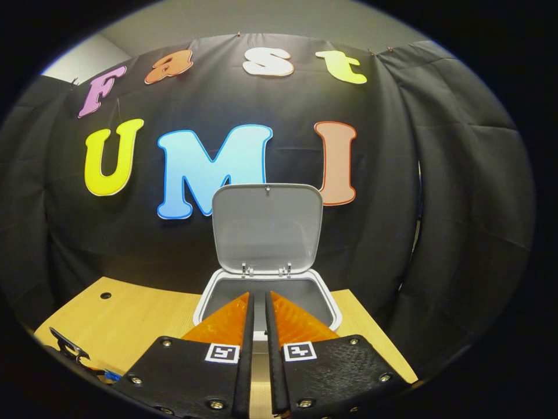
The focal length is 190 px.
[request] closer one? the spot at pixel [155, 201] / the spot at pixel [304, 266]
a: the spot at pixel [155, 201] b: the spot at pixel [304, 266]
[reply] b
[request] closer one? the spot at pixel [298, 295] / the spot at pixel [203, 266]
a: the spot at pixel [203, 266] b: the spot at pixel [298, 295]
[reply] b
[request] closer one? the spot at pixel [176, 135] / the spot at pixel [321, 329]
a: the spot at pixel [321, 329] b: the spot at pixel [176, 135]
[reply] a
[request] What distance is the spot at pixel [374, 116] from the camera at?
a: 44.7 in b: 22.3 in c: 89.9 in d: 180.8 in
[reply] b
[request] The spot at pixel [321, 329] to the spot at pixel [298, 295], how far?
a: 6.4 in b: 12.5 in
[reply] b
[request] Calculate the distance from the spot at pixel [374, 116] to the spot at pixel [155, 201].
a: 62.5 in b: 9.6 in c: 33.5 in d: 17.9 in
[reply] c
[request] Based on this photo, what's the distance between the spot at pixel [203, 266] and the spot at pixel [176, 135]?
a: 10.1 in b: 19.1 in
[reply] b
